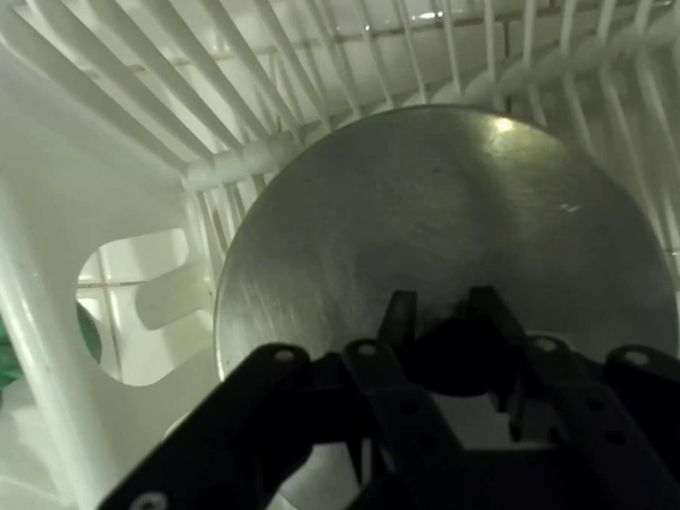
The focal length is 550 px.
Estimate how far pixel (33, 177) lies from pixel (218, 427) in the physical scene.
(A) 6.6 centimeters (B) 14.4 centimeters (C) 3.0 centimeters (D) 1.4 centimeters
(B) 14.4 centimeters

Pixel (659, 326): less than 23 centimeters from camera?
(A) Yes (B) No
(A) Yes

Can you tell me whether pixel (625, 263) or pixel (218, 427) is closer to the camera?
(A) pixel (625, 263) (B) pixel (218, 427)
(B) pixel (218, 427)

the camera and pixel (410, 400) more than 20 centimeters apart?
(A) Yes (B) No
(B) No

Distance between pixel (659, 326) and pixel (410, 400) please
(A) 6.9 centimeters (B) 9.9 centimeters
(B) 9.9 centimeters

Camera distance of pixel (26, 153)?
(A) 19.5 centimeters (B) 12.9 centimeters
(A) 19.5 centimeters

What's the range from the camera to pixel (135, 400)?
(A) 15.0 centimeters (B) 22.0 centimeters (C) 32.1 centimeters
(B) 22.0 centimeters

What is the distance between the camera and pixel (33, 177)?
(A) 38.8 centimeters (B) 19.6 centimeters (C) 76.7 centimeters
(B) 19.6 centimeters

